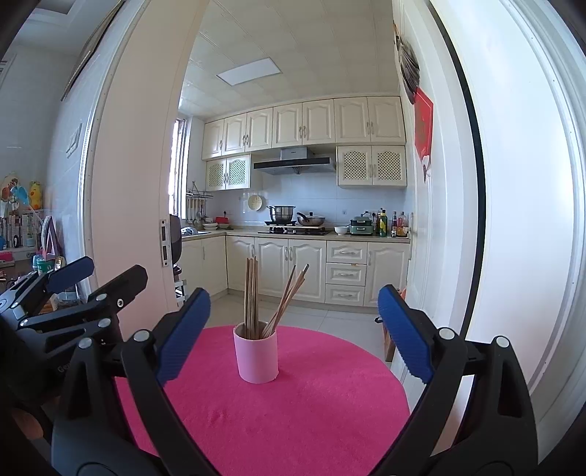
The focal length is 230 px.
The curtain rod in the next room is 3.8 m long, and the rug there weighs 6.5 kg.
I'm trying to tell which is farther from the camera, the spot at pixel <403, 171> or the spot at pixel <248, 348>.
The spot at pixel <403, 171>.
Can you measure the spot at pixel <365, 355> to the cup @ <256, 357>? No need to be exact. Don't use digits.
Twenty-six centimetres.
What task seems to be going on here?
The gripper seems to be about to handle the thin sticks or the container they stand in.
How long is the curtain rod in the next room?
The curtain rod is 3.8 m long.
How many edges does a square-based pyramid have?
Eight edges
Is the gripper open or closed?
The gripper is open, with its two fingers spread apart.
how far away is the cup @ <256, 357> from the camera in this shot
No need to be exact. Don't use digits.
Thirty-six centimetres.
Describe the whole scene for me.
A black two-fingered gripper reaches toward a bright pink surface where a pale container holds several thin sticks. Behind it is a kitchen with cream cabinets, a range hood and a stove with cookware on it. The kitchen is seen through a tall opening between pale panels.
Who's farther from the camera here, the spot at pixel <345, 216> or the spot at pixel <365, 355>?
The spot at pixel <345, 216>.
